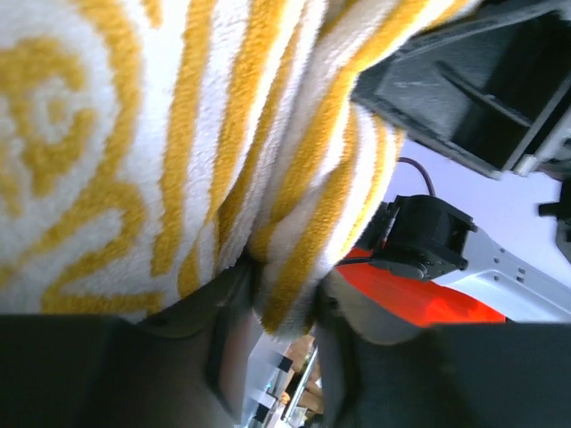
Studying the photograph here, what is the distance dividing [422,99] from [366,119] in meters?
0.024

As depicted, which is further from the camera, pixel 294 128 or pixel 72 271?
pixel 294 128

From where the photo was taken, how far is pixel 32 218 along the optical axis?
6.7 cm

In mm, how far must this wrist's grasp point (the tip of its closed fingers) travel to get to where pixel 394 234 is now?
244

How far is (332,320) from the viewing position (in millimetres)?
80

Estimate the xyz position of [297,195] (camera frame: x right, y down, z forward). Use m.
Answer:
(0.003, -0.007, 0.110)

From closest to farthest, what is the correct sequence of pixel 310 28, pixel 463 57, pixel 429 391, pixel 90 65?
pixel 429 391, pixel 90 65, pixel 310 28, pixel 463 57

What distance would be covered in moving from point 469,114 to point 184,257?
118mm

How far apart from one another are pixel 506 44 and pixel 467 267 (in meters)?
0.267

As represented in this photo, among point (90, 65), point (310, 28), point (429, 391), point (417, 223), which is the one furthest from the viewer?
point (417, 223)

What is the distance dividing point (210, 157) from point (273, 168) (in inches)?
1.11

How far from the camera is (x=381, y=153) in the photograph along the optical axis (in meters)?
0.120

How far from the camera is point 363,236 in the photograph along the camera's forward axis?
38.9 centimetres

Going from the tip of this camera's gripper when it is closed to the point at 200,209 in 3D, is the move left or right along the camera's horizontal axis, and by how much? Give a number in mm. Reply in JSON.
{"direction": "left", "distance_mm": 21}

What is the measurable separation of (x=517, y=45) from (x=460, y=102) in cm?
2.9

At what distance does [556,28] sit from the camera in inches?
5.05

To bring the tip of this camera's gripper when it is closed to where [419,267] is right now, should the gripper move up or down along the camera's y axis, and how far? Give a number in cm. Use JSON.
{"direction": "down", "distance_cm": 3.2}

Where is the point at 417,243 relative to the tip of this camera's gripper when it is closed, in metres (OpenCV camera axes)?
(0.133, 0.007, 0.196)

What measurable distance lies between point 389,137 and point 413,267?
259mm

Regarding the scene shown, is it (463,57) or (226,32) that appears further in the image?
(463,57)

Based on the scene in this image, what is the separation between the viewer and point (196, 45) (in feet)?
0.243

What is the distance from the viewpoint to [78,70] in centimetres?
6.2

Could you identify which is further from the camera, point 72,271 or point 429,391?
point 72,271

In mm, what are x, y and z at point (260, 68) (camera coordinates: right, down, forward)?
(-6, -36, 84)

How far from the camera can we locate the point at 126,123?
7.1cm

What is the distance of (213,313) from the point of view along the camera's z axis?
81 millimetres

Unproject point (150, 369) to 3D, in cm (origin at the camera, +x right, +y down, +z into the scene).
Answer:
(-1.6, 1.8, 4.0)
